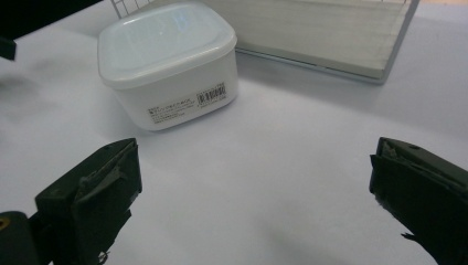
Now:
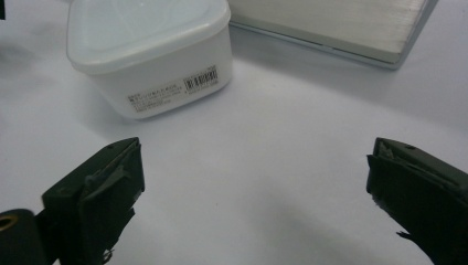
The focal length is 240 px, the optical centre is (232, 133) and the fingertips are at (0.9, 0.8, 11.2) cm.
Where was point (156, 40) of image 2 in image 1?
[175, 60]
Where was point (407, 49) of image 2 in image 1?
[389, 66]
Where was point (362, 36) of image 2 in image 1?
[350, 57]
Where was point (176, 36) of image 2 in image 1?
[191, 57]
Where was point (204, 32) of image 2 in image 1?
[215, 54]
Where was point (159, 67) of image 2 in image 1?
[176, 83]
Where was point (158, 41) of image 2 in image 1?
[176, 61]
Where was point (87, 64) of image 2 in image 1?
[116, 81]
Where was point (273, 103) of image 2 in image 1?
[275, 115]
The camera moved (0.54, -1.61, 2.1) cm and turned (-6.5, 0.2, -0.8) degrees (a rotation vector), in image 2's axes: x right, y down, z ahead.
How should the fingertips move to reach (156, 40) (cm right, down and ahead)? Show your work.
In image 1: (175, 60)
Lens distortion: small
Without the rotation = (175, 60) rotated by (6.5, -0.2, 0.8) degrees = (173, 28)
Shift in x = 173 − 156 = 17 px
Pixels from centre = 173 − 232 = -59 px
Depth = (focal length × move right − pixels from centre × move ahead) ÷ shift = (240 × 0.54 − (-59) × 2.1) ÷ 17 = (129.6 − (-123.9)) ÷ 17 = 253.5 ÷ 17 = 14.9 cm
Right of the camera = (x − centre x) × depth ÷ focal length = (156 − 232) × 14.9 ÷ 240 = -4.7 cm
Down from the camera = (y − centre y) × depth ÷ focal length = (40 − 133) × 14.9 ÷ 240 = -5.8 cm
Offset = (right, down, depth) − fingertips = (-4.7, -5.8, 14.9) − (0.9, 0.8, 11.2) = (-5.6, -6.6, 3.7) cm
Between the fingers? no
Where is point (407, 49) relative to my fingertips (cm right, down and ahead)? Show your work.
In image 1: (389, 66)
Lens distortion: small
Without the rotation = (389, 66) rotated by (6.5, -0.2, 0.8) degrees = (395, 38)
Shift in x = 395 − 407 = -12 px
Pixels from centre = 395 − 232 = 163 px
Depth = (focal length × move right − pixels from centre × move ahead) ÷ shift = (240 × 0.54 − 163 × 2.1) ÷ (-12) = (129.6 − 342.3) ÷ (-12) = -212.7 ÷ (-12) = 17.7 cm
Right of the camera = (x − centre x) × depth ÷ focal length = (407 − 232) × 17.7 ÷ 240 = 12.9 cm
Down from the camera = (y − centre y) × depth ÷ focal length = (49 − 133) × 17.7 ÷ 240 = -6.2 cm
Offset = (right, down, depth) − fingertips = (12.9, -6.2, 17.7) − (0.9, 0.8, 11.2) = (12.0, -7.0, 6.5) cm
Between the fingers? no
